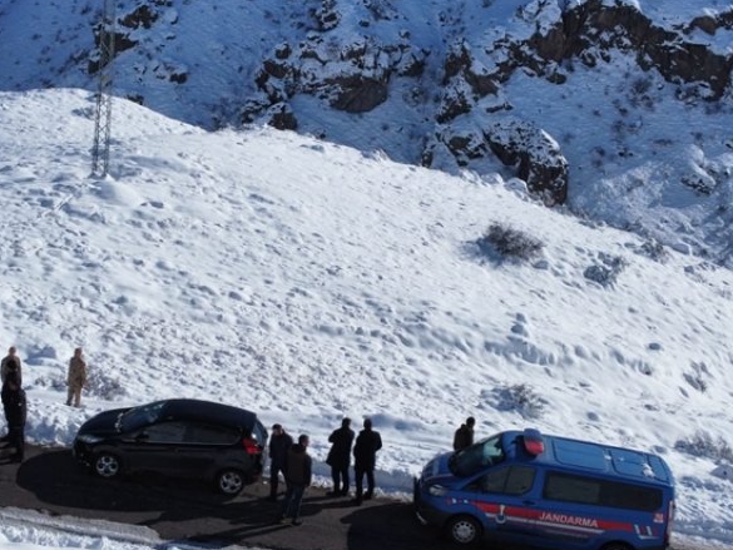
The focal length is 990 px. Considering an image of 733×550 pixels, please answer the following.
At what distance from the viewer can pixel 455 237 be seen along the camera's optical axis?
32.8m

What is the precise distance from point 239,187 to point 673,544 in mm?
19436

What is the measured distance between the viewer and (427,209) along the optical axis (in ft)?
115

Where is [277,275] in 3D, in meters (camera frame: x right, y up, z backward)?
(-2.47, 0.00, -27.20)

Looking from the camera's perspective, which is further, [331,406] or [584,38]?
[584,38]

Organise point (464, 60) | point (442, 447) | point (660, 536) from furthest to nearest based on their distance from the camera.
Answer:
point (464, 60)
point (442, 447)
point (660, 536)

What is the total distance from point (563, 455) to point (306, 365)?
8.93 meters

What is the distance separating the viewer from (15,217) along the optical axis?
26844mm

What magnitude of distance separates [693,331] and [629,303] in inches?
79.7

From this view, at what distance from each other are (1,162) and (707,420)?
22.5 meters

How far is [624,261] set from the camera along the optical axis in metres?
33.8

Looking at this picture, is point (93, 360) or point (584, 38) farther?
point (584, 38)

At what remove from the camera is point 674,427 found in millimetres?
23419

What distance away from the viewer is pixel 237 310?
81.5ft

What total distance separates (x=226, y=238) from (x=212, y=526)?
49.1 ft

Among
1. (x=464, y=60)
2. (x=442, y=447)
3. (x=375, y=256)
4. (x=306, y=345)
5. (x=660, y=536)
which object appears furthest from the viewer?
(x=464, y=60)

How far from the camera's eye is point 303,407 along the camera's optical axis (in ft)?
67.6

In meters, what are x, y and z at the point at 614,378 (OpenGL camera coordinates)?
(6.54, -2.75, -26.77)

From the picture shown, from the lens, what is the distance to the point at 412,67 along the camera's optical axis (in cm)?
7178

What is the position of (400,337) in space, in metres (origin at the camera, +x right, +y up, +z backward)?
(0.85, -1.60, -25.51)

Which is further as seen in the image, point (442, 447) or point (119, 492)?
point (442, 447)

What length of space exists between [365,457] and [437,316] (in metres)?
11.2

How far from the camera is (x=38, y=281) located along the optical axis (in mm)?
23963
